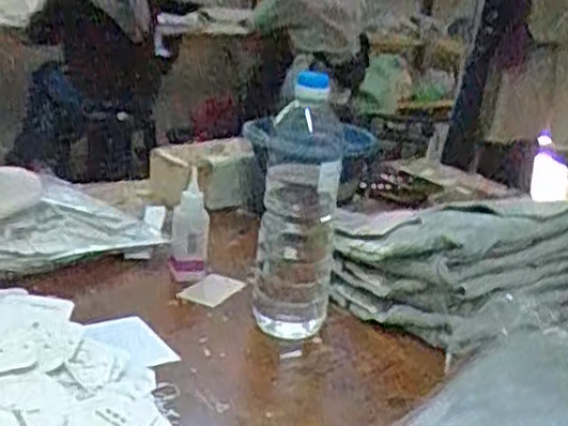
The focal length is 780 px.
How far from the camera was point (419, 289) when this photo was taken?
818 millimetres

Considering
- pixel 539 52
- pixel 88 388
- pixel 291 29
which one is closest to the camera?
pixel 88 388

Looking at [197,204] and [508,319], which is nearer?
[508,319]

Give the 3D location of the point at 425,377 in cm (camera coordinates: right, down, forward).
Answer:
(13.4, 15.6, 73.9)

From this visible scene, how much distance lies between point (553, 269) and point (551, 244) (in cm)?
2.7

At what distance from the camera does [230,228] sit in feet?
3.866

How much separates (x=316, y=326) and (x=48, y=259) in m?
0.315

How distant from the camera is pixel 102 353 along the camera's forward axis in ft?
2.267

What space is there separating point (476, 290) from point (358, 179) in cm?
34.7

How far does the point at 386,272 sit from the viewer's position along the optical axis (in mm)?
833

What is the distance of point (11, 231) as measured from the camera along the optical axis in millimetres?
853

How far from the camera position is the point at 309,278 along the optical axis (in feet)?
2.573

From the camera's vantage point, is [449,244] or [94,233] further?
[94,233]

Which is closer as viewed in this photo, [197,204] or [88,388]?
[88,388]

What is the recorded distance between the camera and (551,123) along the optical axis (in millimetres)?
2417

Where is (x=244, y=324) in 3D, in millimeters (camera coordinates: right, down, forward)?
(-42, 119, 835)

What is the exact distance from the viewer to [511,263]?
81.4 centimetres

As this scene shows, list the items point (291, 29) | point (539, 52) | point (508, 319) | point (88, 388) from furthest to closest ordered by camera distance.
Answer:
point (291, 29)
point (539, 52)
point (508, 319)
point (88, 388)

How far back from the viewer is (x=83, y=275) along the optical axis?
0.885 meters

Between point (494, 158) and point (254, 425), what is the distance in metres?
2.074

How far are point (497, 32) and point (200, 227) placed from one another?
5.208ft

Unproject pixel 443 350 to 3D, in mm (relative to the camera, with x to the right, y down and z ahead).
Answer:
(160, 138, 781)

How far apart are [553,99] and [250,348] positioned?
1.855 metres
